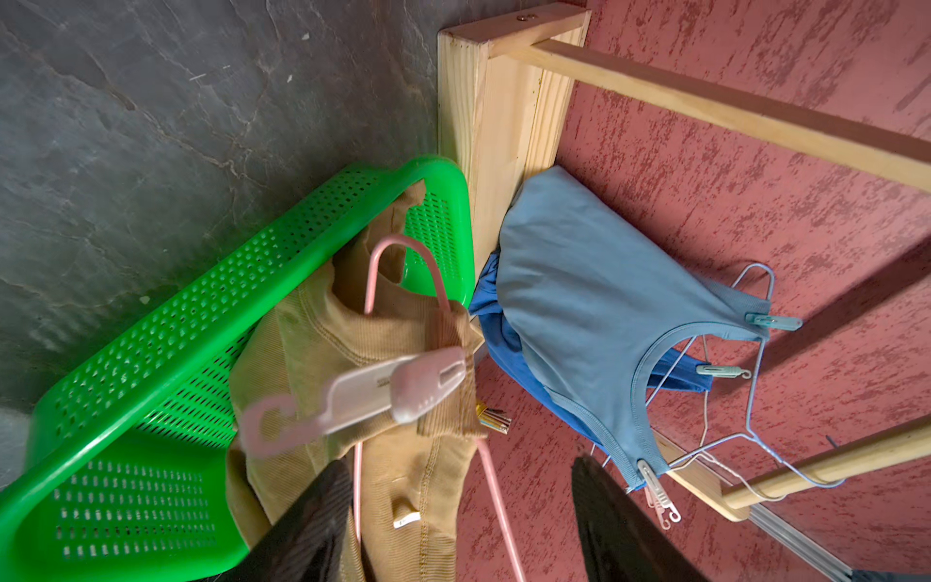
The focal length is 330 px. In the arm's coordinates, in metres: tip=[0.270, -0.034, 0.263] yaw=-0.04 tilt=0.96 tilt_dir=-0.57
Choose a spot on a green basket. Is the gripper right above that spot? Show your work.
Green basket: pixel (114, 508)
Going straight down, the gripper lands at: (134, 158)
Offset right in the image ~ -0.150 m
Offset up in the image ~ -0.170 m
Image right, in the arm's axes = (cos(yaw), sin(yaw)) = (cos(-0.04), sin(-0.04)) = (0.999, -0.040)
Image up, in the arm's axes = (-sin(yaw), cos(yaw)) = (0.040, 0.999)
Move = offset right * image right + offset up * image up = -0.150 * (0.999, -0.040) + (-0.170) * (0.040, 0.999) = (-0.157, -0.164) m
New position = tip + move = (0.270, -0.034) + (-0.157, -0.164) = (0.113, -0.198) m
Length of the move = sqrt((-0.157)**2 + (-0.164)**2) = 0.227 m
Lined up (within 0.02 m)? 0.227 >= 0.02, so no
